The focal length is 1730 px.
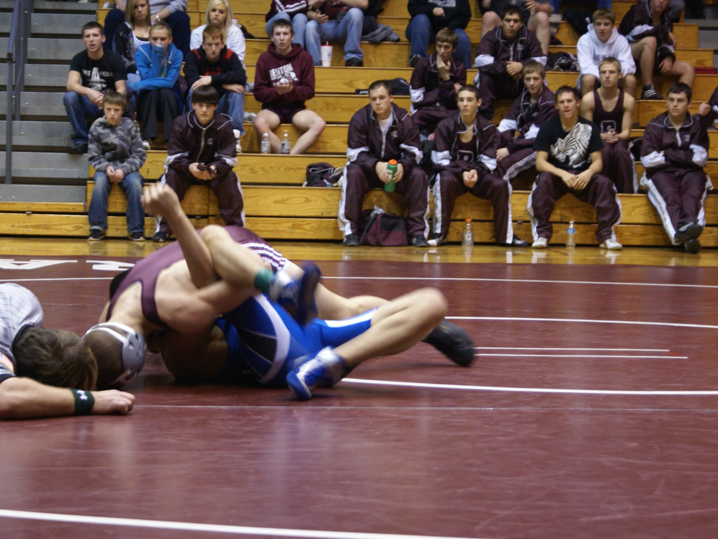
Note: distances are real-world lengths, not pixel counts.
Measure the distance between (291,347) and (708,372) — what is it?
5.04 ft

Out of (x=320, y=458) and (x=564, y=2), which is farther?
(x=564, y=2)

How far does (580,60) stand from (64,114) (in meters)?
5.34

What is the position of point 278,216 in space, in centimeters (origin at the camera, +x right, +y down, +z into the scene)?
(-72, -48, 1554)

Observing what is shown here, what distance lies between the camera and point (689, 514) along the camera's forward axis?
3.47 meters

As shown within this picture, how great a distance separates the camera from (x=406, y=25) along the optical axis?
783 inches

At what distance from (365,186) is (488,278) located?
465 centimetres

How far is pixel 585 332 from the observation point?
750 cm

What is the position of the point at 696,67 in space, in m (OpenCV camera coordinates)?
(3.73, -2.23, 19.19)

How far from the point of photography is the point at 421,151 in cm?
1566

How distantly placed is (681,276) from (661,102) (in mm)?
6840

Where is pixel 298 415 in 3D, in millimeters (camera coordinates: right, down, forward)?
(-171, 415, 4940)

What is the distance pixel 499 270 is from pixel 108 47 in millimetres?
7080

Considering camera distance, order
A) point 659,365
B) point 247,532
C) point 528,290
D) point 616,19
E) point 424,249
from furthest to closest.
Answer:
1. point 616,19
2. point 424,249
3. point 528,290
4. point 659,365
5. point 247,532

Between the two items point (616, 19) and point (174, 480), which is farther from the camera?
point (616, 19)

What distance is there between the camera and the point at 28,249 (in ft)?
44.2

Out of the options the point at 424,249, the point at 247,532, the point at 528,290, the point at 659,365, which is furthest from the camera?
the point at 424,249

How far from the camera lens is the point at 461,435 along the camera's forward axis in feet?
14.8

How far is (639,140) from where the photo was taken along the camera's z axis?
16.8m

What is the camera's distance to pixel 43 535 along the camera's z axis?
10.5 feet

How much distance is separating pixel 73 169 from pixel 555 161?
15.2ft

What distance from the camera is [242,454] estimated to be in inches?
164

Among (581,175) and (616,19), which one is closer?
(581,175)
